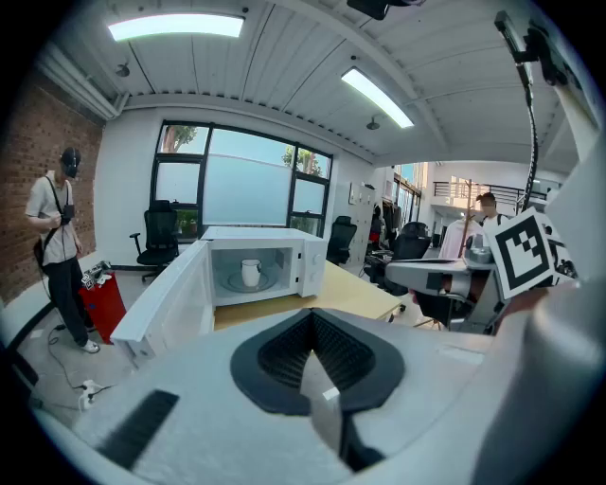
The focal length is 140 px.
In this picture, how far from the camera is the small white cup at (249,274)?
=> 52 cm.
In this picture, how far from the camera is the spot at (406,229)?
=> 128 cm.
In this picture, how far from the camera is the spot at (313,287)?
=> 58 cm.
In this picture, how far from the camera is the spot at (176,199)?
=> 194 cm.
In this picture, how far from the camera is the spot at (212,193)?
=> 220 cm.
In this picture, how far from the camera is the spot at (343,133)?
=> 252 cm.
